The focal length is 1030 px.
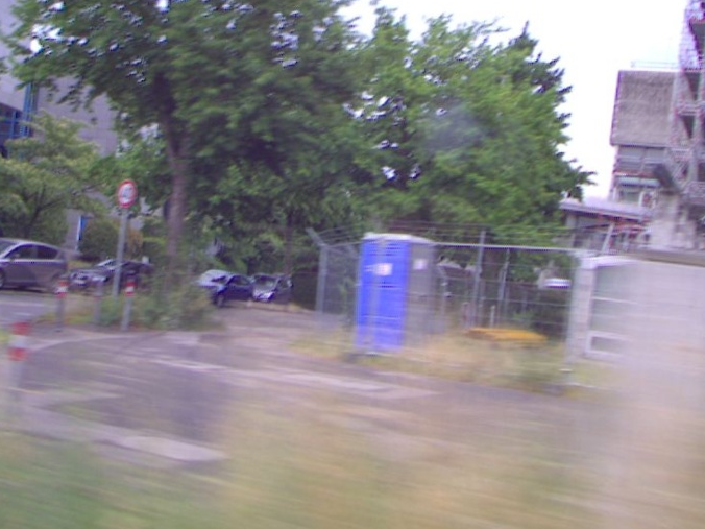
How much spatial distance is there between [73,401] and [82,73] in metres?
14.6

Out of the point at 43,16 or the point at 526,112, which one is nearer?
the point at 43,16

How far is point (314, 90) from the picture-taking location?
21757 mm

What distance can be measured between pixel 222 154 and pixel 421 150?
11.9 m

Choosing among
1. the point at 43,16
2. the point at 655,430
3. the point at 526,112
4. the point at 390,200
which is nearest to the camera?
the point at 655,430

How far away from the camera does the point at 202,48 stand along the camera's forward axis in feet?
62.9

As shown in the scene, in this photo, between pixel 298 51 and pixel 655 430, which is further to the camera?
pixel 298 51

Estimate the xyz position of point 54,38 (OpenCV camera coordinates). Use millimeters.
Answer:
(-6291, -4584, 21200)

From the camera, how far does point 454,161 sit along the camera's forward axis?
3146 centimetres

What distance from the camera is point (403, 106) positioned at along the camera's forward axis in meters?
35.7

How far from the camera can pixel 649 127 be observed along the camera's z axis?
65997 millimetres

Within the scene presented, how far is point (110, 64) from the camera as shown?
2105 cm

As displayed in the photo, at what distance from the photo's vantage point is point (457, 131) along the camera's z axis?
3254 cm

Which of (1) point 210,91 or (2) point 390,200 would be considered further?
(2) point 390,200

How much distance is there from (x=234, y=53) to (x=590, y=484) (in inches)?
626

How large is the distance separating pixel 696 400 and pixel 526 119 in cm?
3054

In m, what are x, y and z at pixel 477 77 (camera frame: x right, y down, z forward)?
(3.97, -5.84, 34.02)

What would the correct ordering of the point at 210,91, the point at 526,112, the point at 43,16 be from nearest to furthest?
the point at 210,91 < the point at 43,16 < the point at 526,112

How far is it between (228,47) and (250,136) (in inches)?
133

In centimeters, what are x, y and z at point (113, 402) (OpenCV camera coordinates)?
(-222, 121, 930)

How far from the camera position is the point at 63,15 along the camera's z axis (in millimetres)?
21587

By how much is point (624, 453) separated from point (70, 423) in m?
5.99

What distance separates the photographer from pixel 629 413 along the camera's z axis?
9.82 feet
